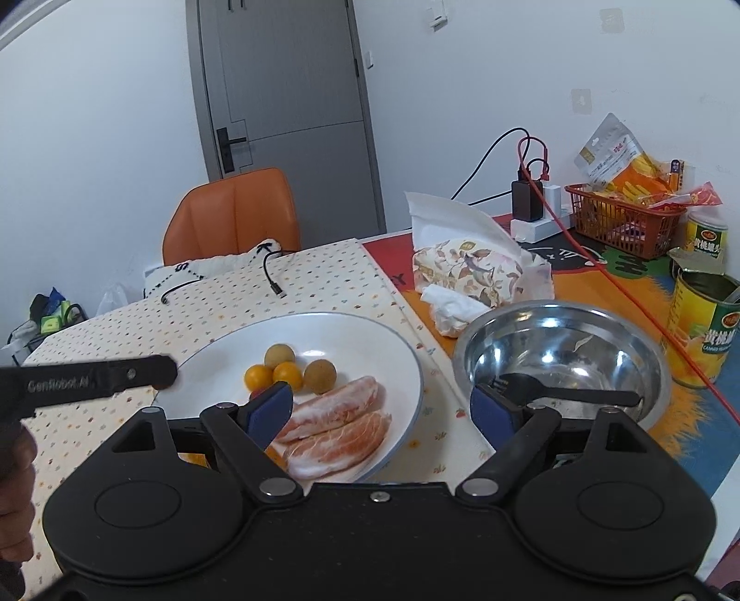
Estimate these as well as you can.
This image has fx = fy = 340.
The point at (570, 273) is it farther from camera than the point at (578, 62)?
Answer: Nope
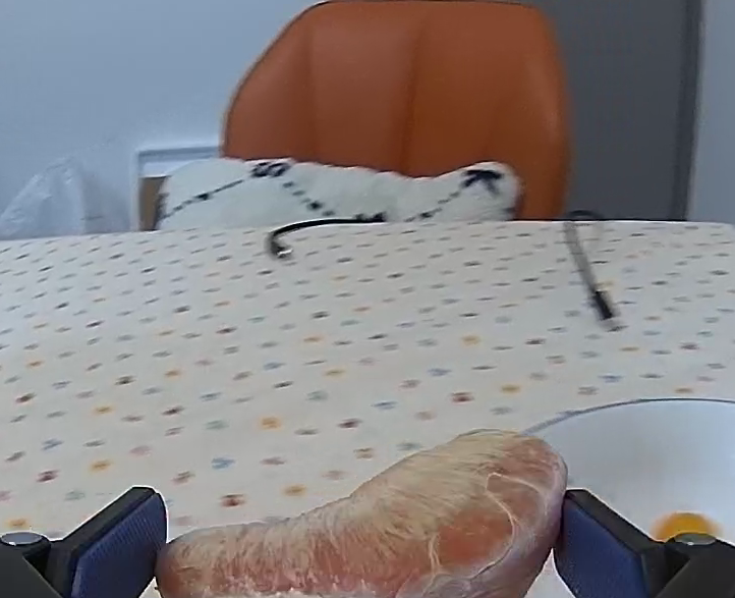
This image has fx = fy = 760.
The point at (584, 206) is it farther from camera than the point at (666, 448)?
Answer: Yep
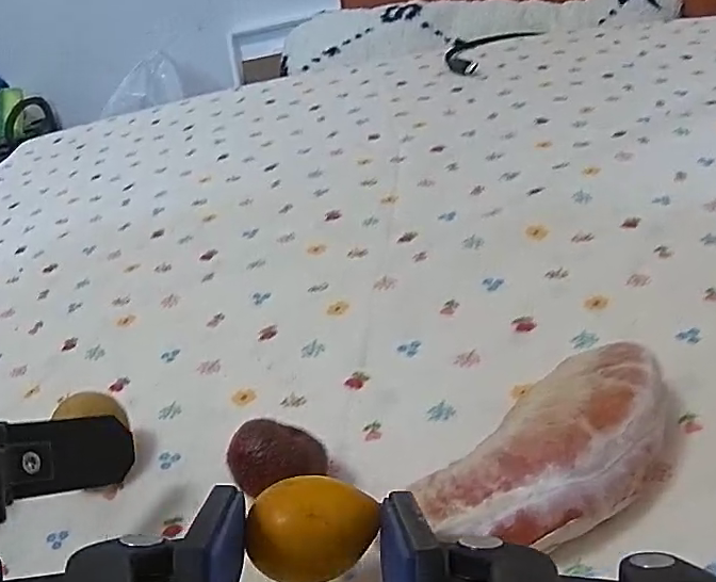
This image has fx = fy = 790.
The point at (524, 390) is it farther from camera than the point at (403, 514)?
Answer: Yep
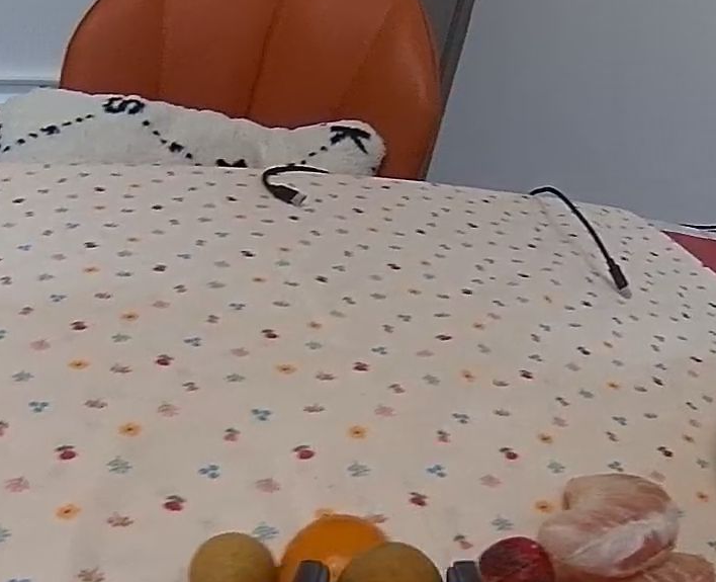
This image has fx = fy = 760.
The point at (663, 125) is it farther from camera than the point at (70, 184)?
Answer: Yep
